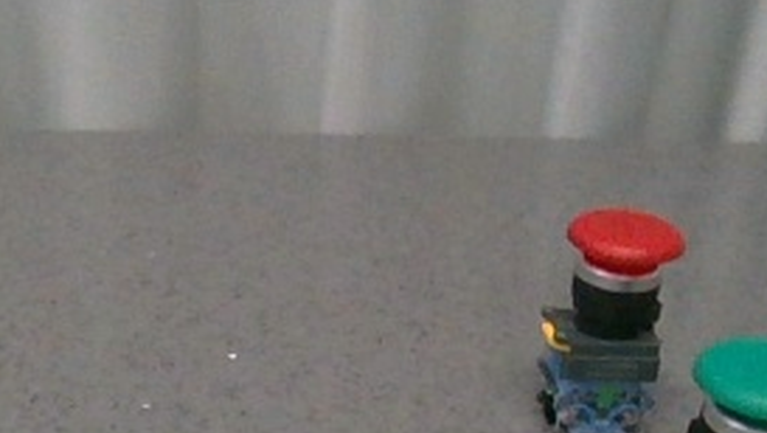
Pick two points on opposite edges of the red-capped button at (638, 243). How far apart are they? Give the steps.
Real size ≈ 3.5 cm
Opposite edges: (574, 243), (684, 243)
Apparent size = 684 - 574 = 110 px
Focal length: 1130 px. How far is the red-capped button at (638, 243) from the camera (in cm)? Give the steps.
Distance = focal length · real size / apparent size = 1130 · 3.5 / 110 = 36.0 cm
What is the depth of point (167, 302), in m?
0.502
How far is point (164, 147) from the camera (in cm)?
70.0
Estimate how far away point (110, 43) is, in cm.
69.1
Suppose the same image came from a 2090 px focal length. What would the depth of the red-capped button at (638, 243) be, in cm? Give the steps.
Distance = focal length · real size / apparent size = 2090 · 3.5 / 110 = 66.5 cm
